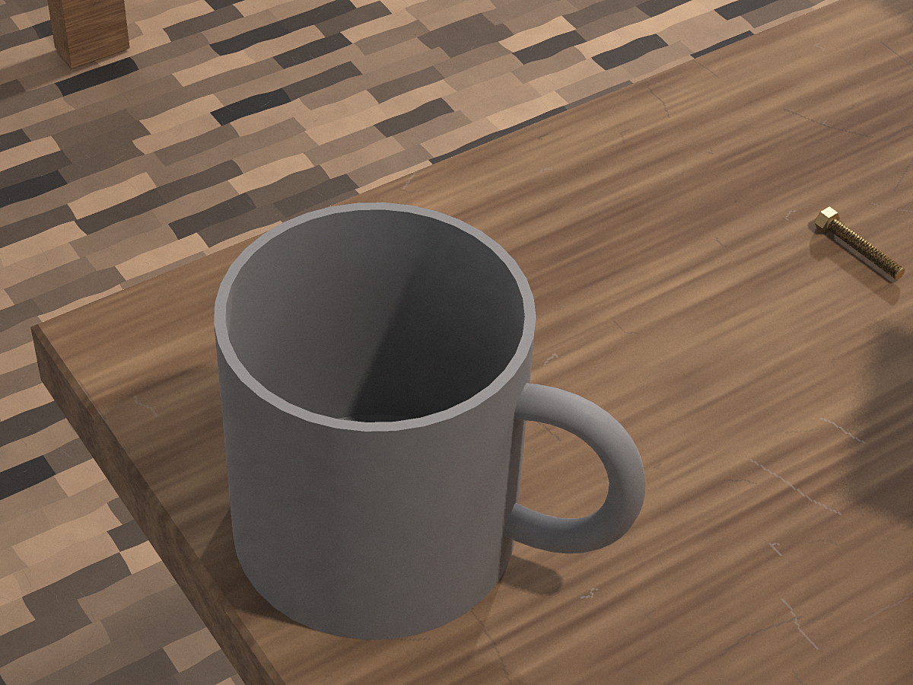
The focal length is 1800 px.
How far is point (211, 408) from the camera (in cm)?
57.3
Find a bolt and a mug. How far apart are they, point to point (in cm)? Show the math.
Bolt: at (857, 242), depth: about 62.9 cm
Mug: at (382, 355), depth: about 54.9 cm
Gap across the image: about 16.7 cm
Depth gap = 62.9 - 54.9 = 8.0 cm
Total distance = sqrt(gap across the image^2 + depth gap^2) = sqrt(16.7^2 + 8.0^2) = 18.5 cm
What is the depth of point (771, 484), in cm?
55.9
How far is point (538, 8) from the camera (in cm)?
206.4
